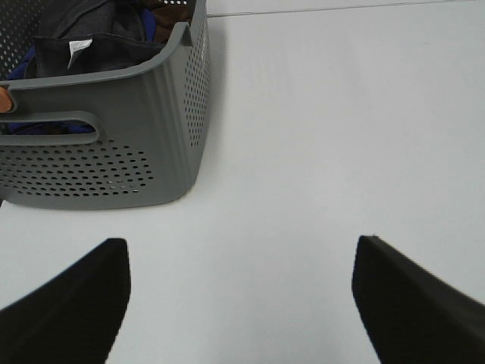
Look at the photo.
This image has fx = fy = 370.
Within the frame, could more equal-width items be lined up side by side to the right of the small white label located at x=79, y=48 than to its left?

yes

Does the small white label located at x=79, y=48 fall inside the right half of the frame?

no

